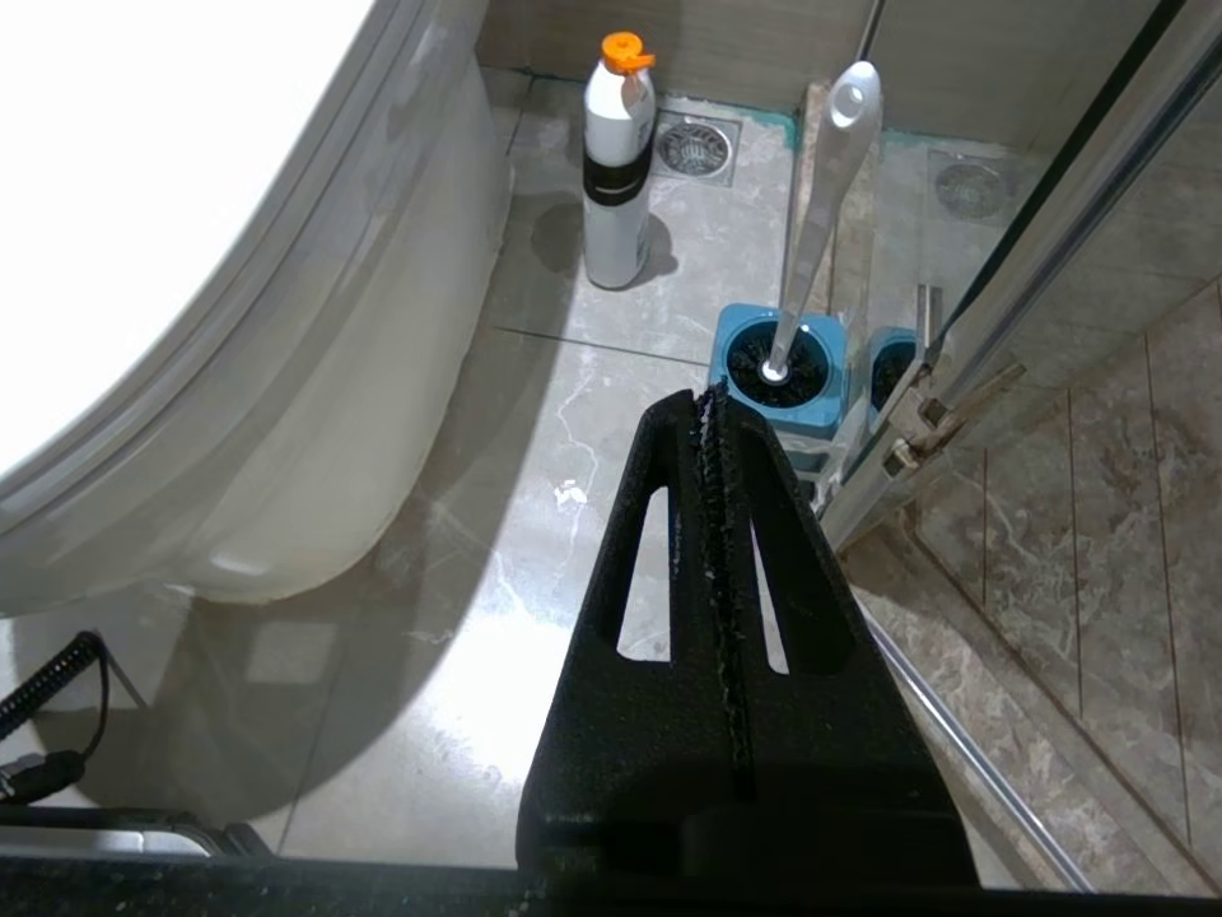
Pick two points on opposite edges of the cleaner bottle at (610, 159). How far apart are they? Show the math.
Real size: about 5.9 cm
Edge pixels: (583, 159), (651, 160)
Size in the image = sqrt((651 - 583)^2 + (160 - 159)^2) = 68 px
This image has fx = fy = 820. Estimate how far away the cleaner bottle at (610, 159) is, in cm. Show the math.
Depth = focal length * real size / size in the image = 820 * 5.9 / 68 = 71.1 cm
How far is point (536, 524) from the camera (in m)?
0.748
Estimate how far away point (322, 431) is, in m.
0.605
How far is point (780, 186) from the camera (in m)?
0.914
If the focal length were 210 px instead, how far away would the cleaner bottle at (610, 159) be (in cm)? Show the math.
Depth = focal length * real size / size in the image = 210 * 5.9 / 68 = 18.2 cm
